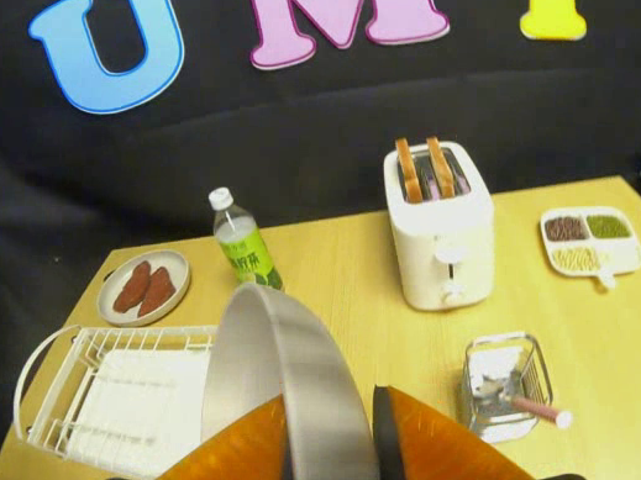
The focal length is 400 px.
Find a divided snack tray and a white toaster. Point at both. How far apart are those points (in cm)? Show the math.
Divided snack tray: pixel (588, 232), depth ~ 55.1 cm
White toaster: pixel (445, 223), depth ~ 43.5 cm
Difference in the image plane ~ 26.6 cm
Depth difference = 55.1 - 43.5 = 11.6 cm
Distance = sqrt(difference in the image plane**2 + depth difference**2) = sqrt(26.6**2 + 11.6**2) = 29.0 cm
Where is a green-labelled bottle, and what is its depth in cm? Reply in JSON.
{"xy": [236, 232], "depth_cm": 51.6}
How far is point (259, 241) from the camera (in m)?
0.538
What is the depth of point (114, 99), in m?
0.638
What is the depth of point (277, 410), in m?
0.118
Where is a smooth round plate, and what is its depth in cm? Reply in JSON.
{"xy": [166, 257], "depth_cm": 72.1}
